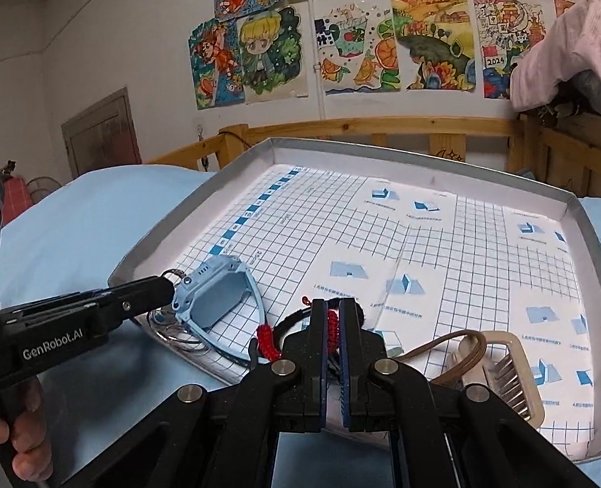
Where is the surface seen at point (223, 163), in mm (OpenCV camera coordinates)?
(-291, -296, 1064)

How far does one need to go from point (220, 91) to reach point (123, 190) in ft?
3.06

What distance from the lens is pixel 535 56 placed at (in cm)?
49.3

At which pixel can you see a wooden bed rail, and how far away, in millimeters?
(374, 129), 900 millimeters

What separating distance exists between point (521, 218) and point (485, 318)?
13.5 centimetres

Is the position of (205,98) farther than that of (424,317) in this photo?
Yes

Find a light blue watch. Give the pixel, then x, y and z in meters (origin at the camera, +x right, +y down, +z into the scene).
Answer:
[213,297], at (-0.052, 0.032, 0.174)

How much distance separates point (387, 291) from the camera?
7.60 inches

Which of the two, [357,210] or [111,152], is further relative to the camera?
[111,152]

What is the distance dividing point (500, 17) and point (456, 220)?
91.2cm

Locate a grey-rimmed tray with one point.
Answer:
[591,243]

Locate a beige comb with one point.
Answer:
(516, 370)

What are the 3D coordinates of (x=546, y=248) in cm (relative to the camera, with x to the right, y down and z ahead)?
(21.0, 0.7, 19.5)

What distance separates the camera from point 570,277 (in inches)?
6.60

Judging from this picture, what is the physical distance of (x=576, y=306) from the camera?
14.8 cm

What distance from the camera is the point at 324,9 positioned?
0.78 meters

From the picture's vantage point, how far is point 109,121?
1348 mm

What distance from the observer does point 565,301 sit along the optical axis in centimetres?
15.3

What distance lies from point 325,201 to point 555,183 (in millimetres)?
781

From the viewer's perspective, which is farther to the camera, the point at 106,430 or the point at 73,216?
the point at 73,216

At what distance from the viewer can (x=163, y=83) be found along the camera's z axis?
1.12 metres
